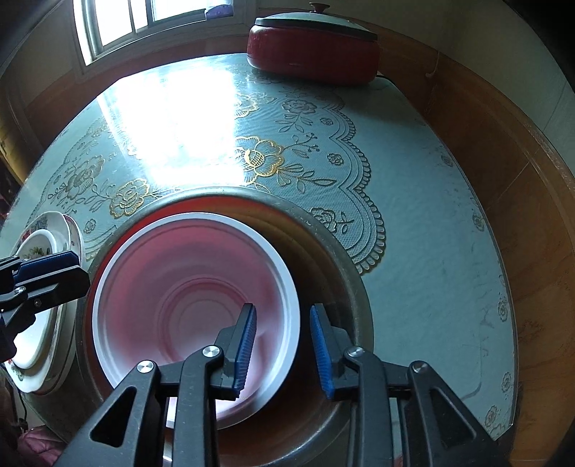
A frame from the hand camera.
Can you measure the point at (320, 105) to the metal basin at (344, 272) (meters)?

0.324 meters

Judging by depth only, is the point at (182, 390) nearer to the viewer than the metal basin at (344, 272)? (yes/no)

Yes

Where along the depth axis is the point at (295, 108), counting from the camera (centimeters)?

29.7 centimeters

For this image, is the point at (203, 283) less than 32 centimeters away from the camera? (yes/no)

Yes

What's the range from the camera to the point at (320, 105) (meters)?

0.310 meters

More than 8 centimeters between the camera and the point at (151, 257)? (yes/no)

Yes

